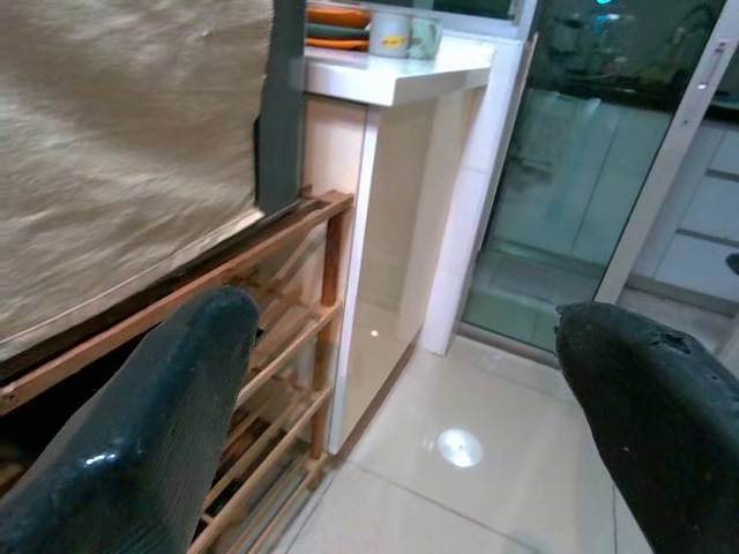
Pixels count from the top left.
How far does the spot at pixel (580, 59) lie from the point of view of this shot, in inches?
Roughly 40.2 inches from the viewpoint.
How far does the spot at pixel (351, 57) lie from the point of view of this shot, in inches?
Roughly 29.9 inches from the viewpoint.
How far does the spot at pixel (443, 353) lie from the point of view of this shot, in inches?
Roughly 50.5 inches from the viewpoint.
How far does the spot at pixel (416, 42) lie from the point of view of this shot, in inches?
Roughly 36.0 inches from the viewpoint.
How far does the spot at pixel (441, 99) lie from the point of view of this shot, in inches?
Roughly 31.8 inches from the viewpoint.
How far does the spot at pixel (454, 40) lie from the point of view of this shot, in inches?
Roughly 38.7 inches from the viewpoint.
